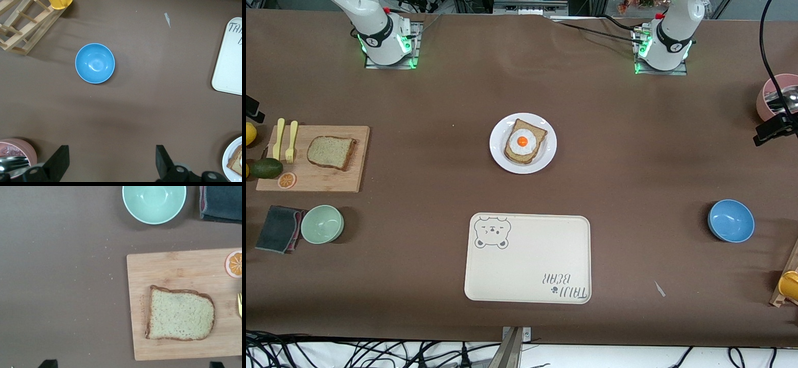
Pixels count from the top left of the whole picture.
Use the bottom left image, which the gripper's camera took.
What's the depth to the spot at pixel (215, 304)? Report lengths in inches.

21 in.

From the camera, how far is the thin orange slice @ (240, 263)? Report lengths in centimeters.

51 cm.

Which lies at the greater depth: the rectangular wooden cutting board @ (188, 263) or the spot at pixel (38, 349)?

The spot at pixel (38, 349).

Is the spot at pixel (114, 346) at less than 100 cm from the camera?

Yes.

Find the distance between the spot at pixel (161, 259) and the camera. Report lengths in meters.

0.53 m.

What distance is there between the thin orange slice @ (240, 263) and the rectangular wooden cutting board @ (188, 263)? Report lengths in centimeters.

11 cm.

